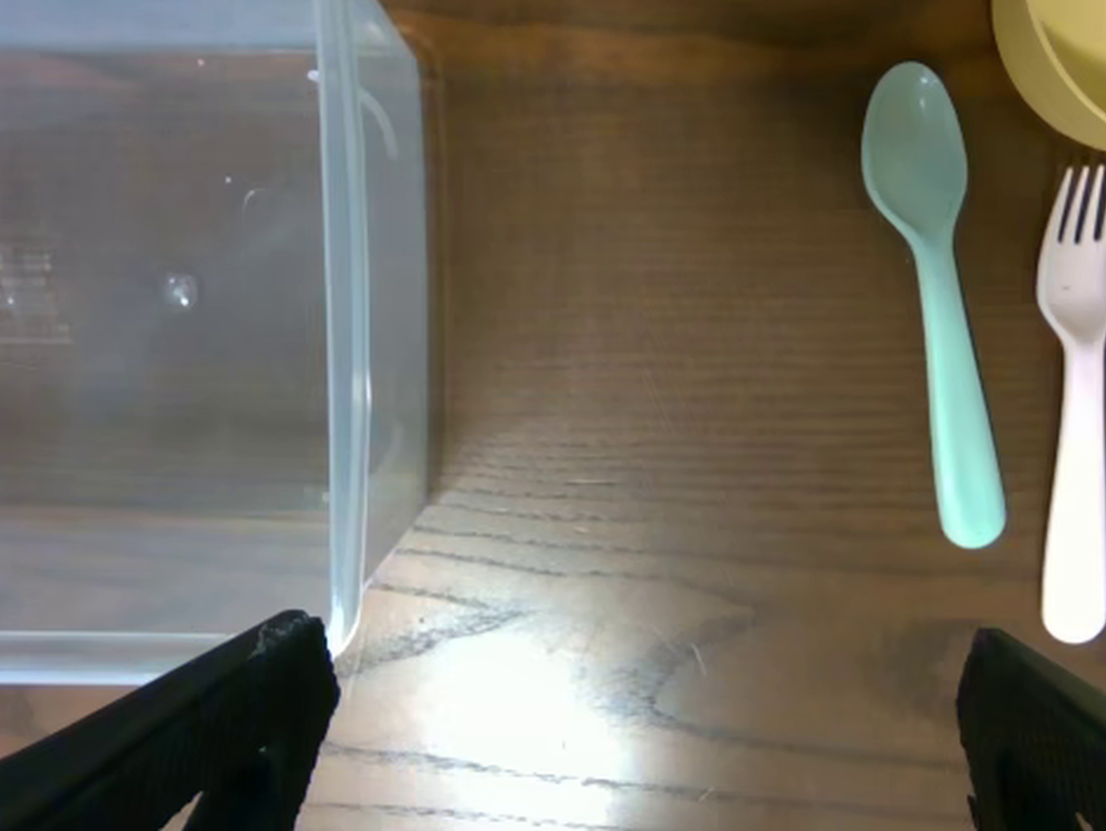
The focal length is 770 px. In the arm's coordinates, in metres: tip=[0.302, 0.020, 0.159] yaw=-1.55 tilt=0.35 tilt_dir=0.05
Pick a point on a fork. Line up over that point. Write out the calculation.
Fork: at (1078, 255)
Going straight down, the gripper lands at: (643, 466)
Error right in the image ≈ 0.143 m
Error up in the image ≈ 0.071 m
Image right, in the arm's axes = (cos(yaw), sin(yaw)) = (cos(-1.55), sin(-1.55)) = (0.021, -1.000)
Image up, in the arm's axes = (-sin(yaw), cos(yaw)) = (1.000, 0.021)
Move = error right * image right + error up * image up = 0.143 * (0.021, -1.000) + 0.071 * (1.000, 0.021) = (0.074, -0.142) m
Goal = tip + move = (0.302, 0.020) + (0.074, -0.142) = (0.376, -0.122) m
Distance to move = sqrt(0.074^2 + (-0.142)^2) = 0.160 m
Already lined up (within 0.02 m)? 0.160 >= 0.02, so no
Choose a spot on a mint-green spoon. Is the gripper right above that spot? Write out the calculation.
Mint-green spoon: at (911, 133)
Going straight down, the gripper lands at: (643, 466)
Error right in the image ≈ 0.085 m
Error up in the image ≈ 0.109 m
Image right, in the arm's axes = (cos(yaw), sin(yaw)) = (cos(-1.55), sin(-1.55)) = (0.021, -1.000)
Image up, in the arm's axes = (-sin(yaw), cos(yaw)) = (1.000, 0.021)
Move = error right * image right + error up * image up = 0.085 * (0.021, -1.000) + 0.109 * (1.000, 0.021) = (0.111, -0.083) m
Goal = tip + move = (0.302, 0.020) + (0.111, -0.083) = (0.413, -0.063) m
Distance to move = sqrt(0.111^2 + (-0.083)^2) = 0.139 m
Lined up (within 0.02 m)? 0.139 >= 0.02, so no
